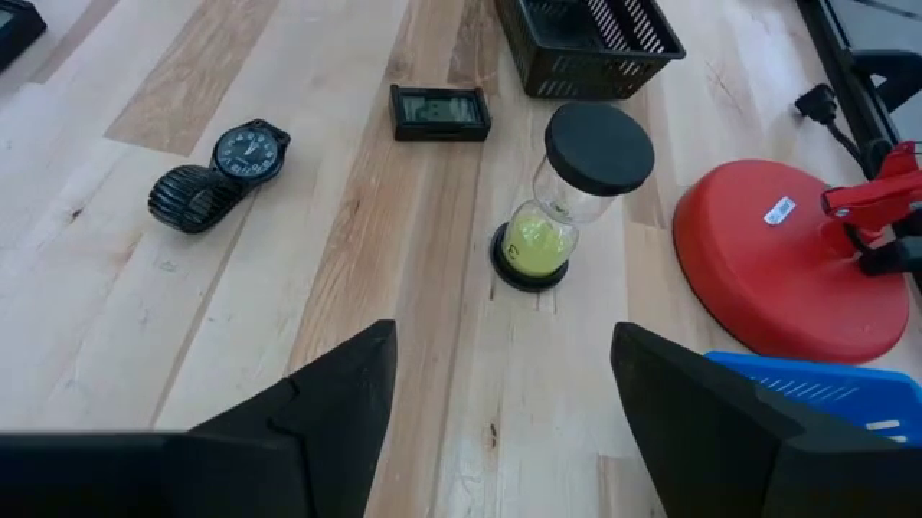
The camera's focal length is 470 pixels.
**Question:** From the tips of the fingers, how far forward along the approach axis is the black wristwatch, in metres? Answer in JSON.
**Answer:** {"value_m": 0.155}

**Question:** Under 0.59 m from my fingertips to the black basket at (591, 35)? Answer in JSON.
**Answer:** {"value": true}

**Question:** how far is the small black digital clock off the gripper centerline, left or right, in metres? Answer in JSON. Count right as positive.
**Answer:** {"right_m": -0.025}

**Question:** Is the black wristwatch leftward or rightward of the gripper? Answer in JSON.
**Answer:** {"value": "left"}

